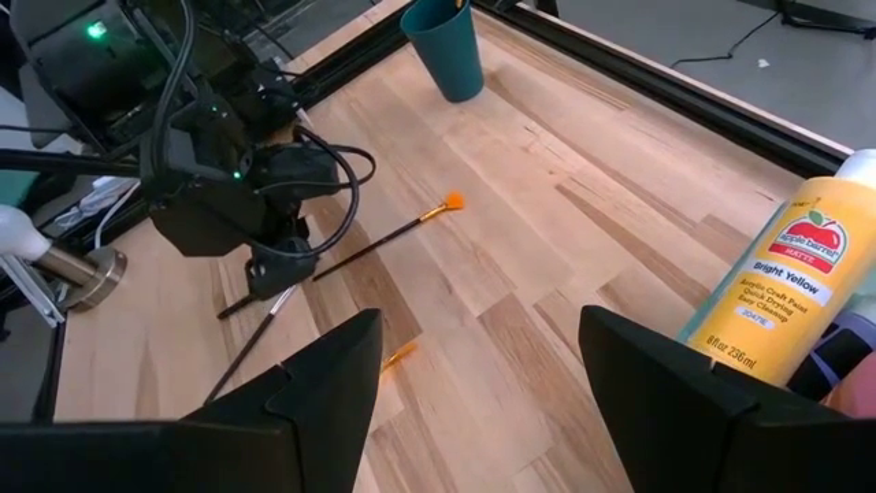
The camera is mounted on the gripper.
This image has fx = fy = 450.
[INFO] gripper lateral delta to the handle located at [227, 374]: Left: 22.8 centimeters
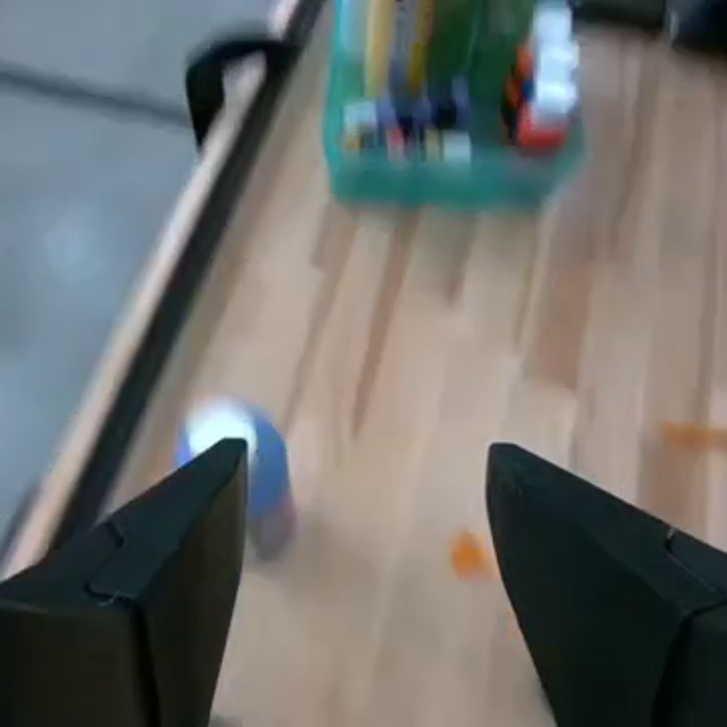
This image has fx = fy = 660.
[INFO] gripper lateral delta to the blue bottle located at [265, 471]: Left: 3.0 centimeters
